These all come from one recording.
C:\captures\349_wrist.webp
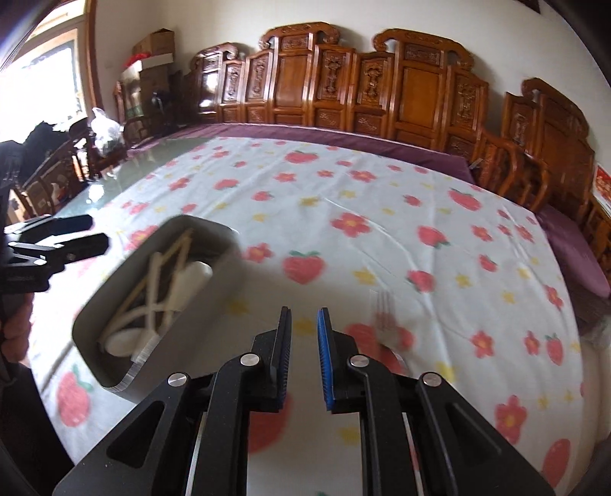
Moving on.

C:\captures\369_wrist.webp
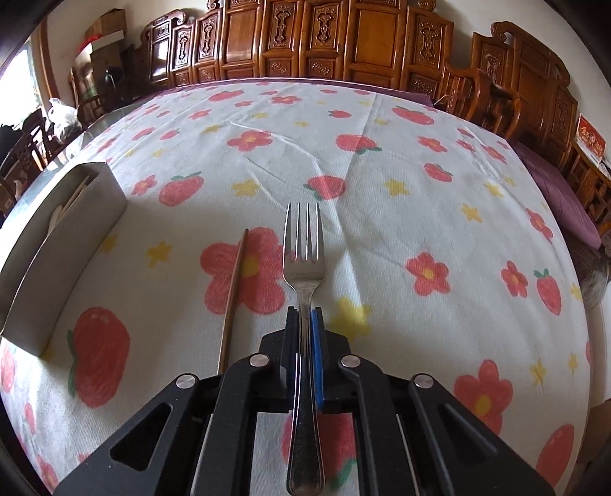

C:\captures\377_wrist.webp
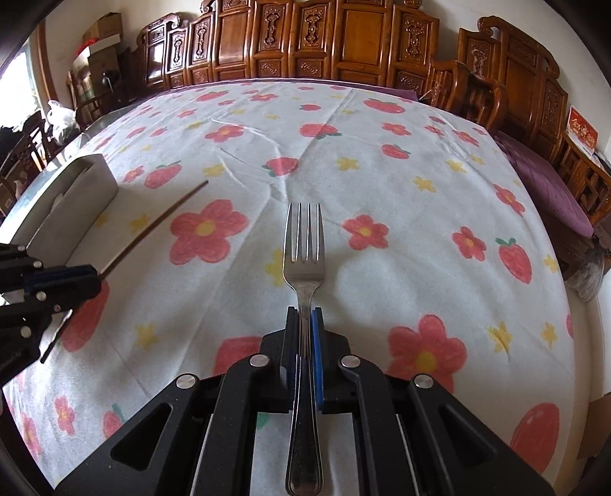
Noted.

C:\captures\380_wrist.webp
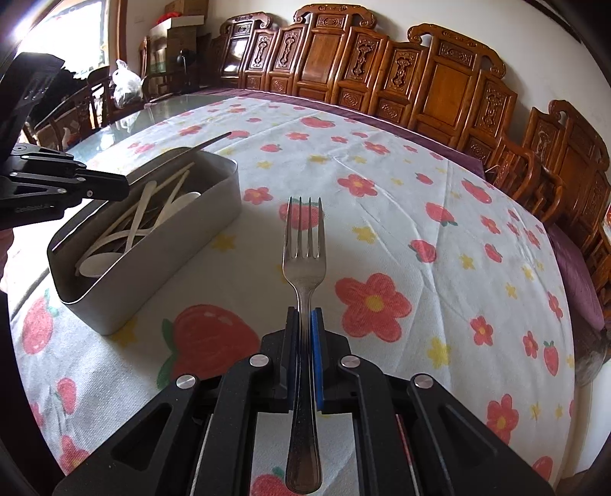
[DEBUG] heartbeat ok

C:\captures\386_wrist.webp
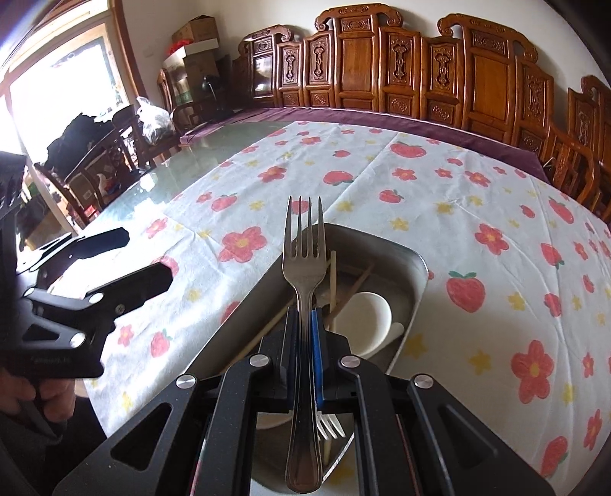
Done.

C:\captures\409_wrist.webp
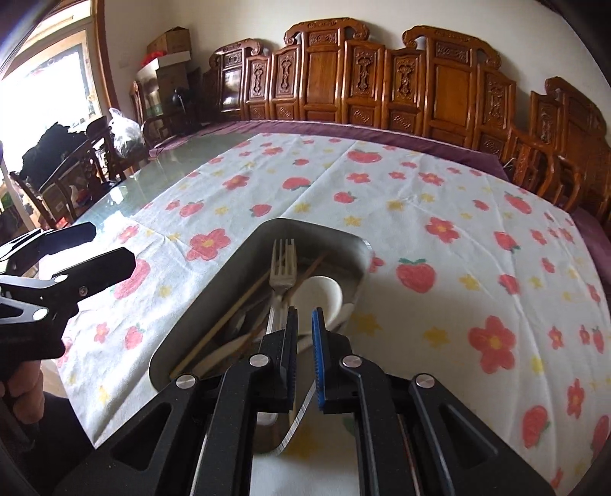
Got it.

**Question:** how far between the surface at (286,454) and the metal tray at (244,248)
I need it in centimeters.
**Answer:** 19.5 centimeters

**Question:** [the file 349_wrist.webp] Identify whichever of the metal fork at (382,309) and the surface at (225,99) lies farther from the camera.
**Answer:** the surface at (225,99)

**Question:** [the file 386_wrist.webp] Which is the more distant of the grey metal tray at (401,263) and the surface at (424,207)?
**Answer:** the surface at (424,207)

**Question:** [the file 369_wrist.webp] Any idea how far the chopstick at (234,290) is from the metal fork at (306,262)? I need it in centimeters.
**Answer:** 4.8 centimeters

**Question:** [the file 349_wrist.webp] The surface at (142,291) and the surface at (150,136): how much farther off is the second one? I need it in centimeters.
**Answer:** 110.1 centimeters

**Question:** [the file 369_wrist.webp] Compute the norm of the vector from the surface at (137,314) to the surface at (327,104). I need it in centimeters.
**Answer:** 39.2 centimeters

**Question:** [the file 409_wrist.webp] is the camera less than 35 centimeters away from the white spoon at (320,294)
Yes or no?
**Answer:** yes

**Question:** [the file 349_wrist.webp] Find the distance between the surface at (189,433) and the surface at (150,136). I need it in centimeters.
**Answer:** 197.6 centimeters

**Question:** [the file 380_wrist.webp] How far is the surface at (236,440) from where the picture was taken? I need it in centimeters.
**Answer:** 4.4 centimeters

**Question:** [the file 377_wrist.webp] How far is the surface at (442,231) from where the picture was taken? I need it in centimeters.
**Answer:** 17.1 centimeters

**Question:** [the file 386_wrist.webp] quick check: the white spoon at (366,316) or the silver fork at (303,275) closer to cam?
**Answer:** the silver fork

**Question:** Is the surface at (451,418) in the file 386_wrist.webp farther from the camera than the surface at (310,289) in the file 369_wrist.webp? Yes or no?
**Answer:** no

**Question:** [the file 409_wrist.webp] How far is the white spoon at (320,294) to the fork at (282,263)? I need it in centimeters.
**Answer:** 5.6 centimeters

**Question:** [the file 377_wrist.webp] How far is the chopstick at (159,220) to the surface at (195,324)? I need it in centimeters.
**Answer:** 11.1 centimeters

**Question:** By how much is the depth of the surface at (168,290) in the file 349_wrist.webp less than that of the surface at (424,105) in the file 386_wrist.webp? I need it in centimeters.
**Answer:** 61.7 centimeters

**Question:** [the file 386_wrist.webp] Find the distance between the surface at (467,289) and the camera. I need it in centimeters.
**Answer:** 20.7 centimeters

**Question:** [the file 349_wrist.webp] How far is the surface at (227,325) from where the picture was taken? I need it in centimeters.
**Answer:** 22.2 centimeters

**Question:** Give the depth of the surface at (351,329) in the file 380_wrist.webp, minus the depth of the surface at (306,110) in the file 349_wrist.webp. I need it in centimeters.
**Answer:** -95.5 centimeters

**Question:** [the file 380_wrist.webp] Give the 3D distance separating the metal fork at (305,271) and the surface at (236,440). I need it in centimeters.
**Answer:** 10.8 centimeters

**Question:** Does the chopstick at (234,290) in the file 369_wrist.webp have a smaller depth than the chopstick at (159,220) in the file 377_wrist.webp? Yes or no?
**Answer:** yes

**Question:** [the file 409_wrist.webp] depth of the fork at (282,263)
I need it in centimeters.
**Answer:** 24.6 centimeters

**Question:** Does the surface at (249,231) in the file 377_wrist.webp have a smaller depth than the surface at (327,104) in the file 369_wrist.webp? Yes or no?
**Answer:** yes

